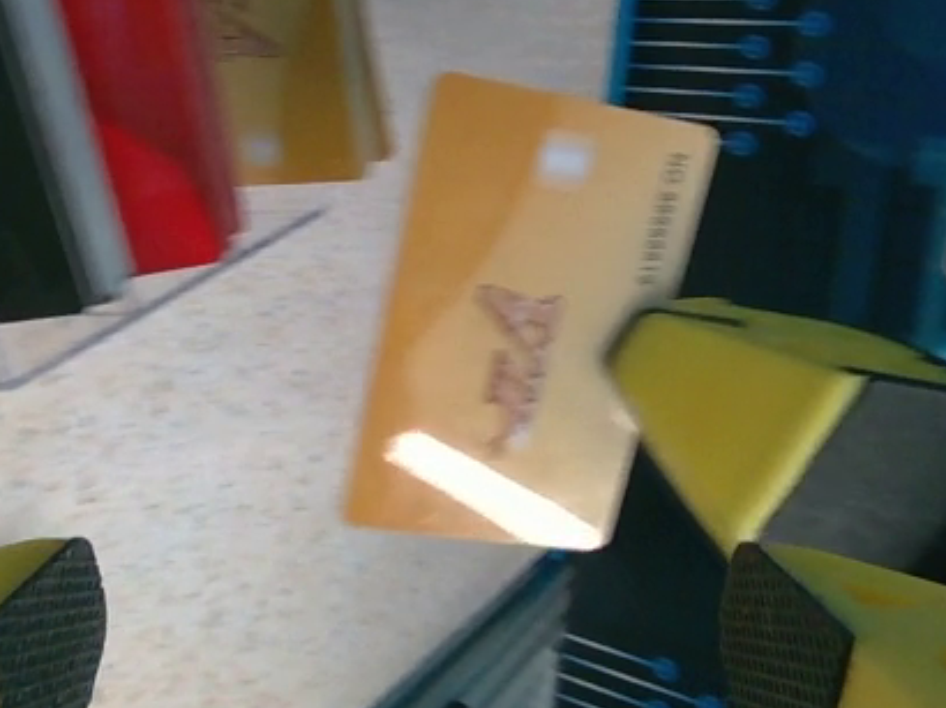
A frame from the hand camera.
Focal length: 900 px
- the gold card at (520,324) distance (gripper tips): 7.8 cm
